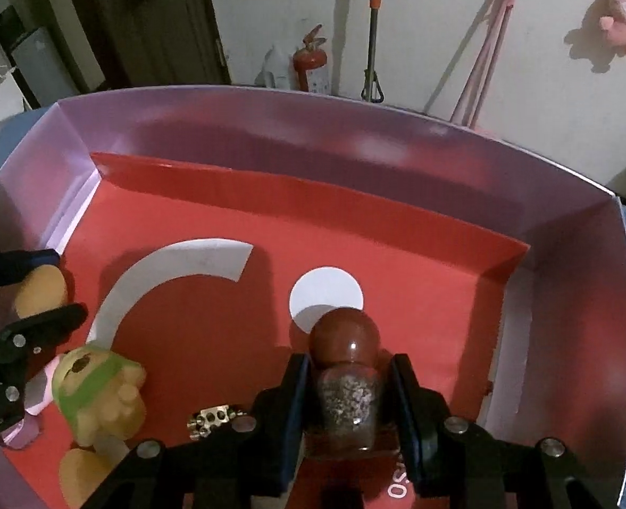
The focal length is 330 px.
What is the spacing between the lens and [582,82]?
2.300ft

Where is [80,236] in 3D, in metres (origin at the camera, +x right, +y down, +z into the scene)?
(-0.158, -0.016, 0.180)

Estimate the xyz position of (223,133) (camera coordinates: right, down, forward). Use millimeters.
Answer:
(-42, -56, 140)

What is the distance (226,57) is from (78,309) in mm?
1460

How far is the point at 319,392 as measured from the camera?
9.5cm

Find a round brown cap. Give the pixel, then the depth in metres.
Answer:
(345, 338), 0.107 metres

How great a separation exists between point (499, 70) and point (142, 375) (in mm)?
1218

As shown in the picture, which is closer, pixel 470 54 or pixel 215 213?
pixel 215 213

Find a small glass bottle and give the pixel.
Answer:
(348,402)

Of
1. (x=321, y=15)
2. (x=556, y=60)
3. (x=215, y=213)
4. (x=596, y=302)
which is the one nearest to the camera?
(x=596, y=302)

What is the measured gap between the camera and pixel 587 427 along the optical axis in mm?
61

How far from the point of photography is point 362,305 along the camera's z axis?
13.6 cm

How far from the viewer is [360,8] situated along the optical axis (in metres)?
0.876

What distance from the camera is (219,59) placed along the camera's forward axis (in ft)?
4.014

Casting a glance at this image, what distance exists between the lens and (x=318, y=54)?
1.038 meters

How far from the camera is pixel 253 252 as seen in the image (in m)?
0.156

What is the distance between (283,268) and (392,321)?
55 millimetres

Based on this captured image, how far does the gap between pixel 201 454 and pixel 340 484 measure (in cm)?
7.2

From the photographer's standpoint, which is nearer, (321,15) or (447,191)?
(447,191)
